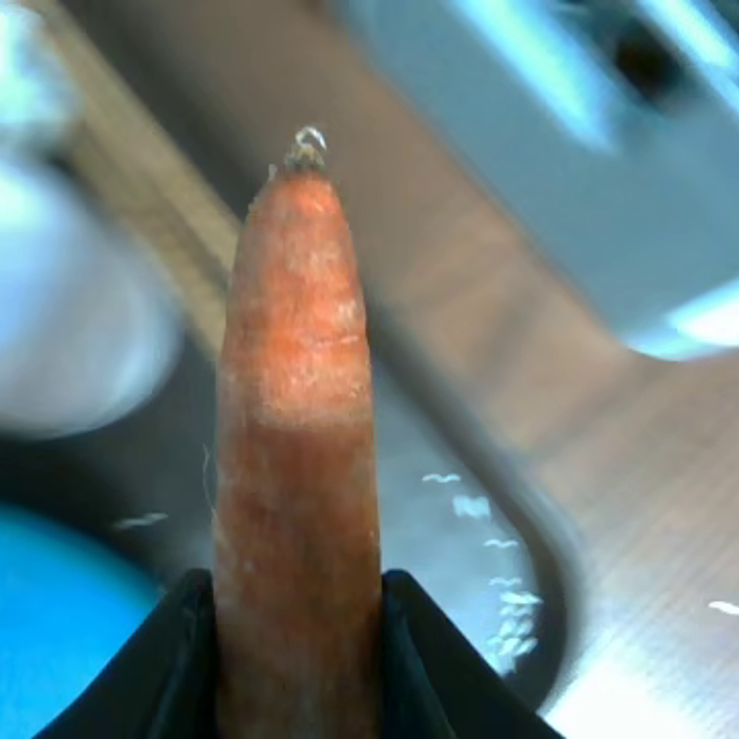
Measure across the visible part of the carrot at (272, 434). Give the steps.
True size ~ 2.1 cm
Endpoints: (218, 434), (372, 434)
Size in pixels = 372 - 218 = 154 px
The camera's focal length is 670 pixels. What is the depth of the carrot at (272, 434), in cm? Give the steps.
Depth = focal length * true size / size in pixels = 670 * 2.1 / 154 = 9.1 cm
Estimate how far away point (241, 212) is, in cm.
23.1
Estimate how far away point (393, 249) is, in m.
0.24
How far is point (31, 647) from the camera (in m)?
0.21
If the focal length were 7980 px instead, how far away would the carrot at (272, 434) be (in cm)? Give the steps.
Depth = focal length * true size / size in pixels = 7980 * 2.1 / 154 = 108.8 cm
